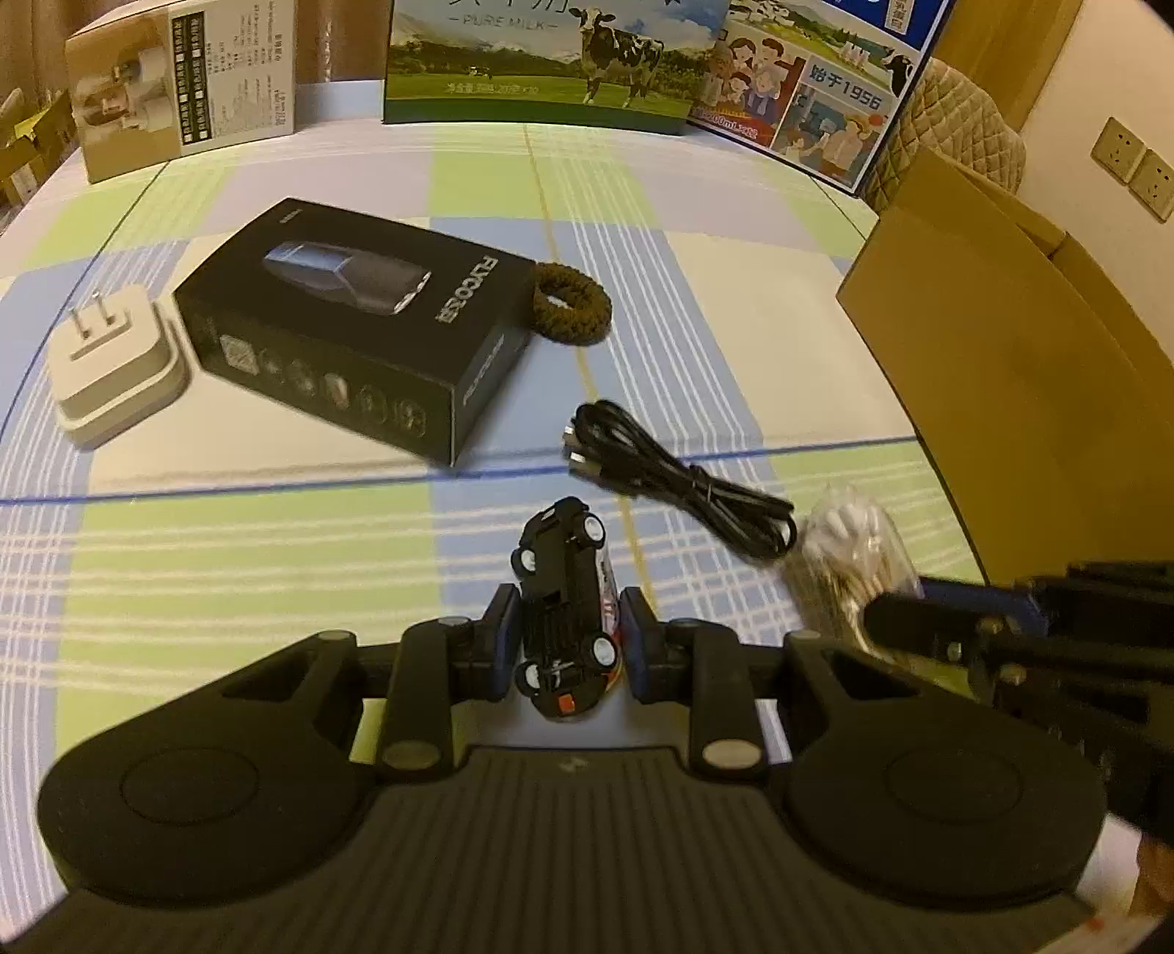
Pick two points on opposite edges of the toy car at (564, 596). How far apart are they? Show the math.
Physical size ≈ 6.2 cm
Edges: (563, 499), (567, 717)
Size in pixels = √((567 − 563)² + (717 − 499)²) = 218 px
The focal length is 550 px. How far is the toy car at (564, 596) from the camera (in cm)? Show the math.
Depth = focal length × physical size ÷ size in pixels = 550 × 6.2 ÷ 218 = 15.6 cm
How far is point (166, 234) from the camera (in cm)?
23.8
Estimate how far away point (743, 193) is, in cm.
39.4
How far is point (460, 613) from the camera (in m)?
0.168
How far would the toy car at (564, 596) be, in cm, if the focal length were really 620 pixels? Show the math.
Depth = focal length × physical size ÷ size in pixels = 620 × 6.2 ÷ 218 = 17.6 cm
